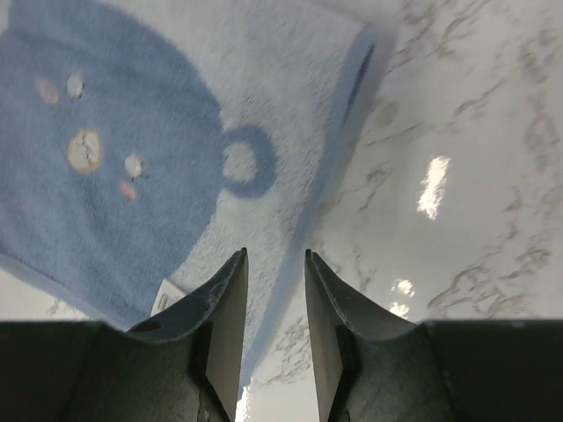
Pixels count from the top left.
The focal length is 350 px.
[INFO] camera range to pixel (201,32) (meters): 0.17
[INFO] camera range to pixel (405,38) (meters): 0.15
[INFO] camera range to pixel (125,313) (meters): 0.24
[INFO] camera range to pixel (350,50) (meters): 0.16
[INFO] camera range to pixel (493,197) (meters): 0.15
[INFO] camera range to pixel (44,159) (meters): 0.23
